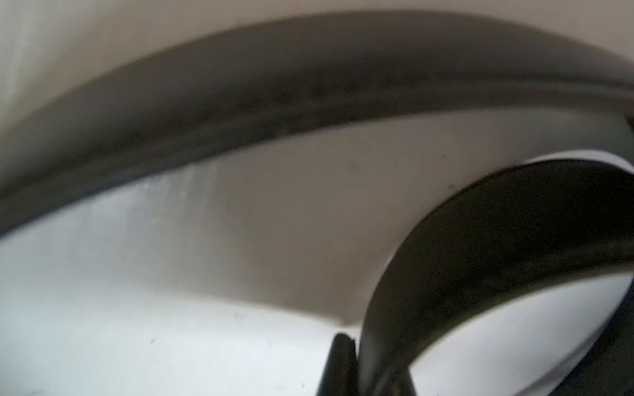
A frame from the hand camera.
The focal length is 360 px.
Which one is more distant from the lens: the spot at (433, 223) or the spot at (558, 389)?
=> Seen from the camera, of the spot at (433, 223) and the spot at (558, 389) the further one is the spot at (558, 389).
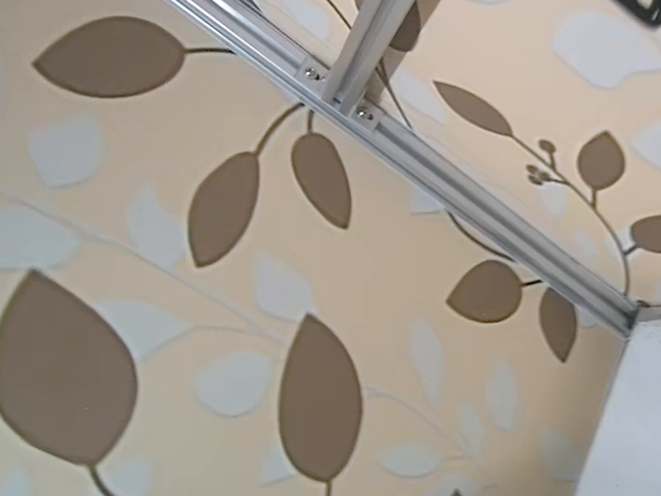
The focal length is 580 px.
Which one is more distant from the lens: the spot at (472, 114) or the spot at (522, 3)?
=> Seen from the camera, of the spot at (472, 114) and the spot at (522, 3) the further one is the spot at (472, 114).
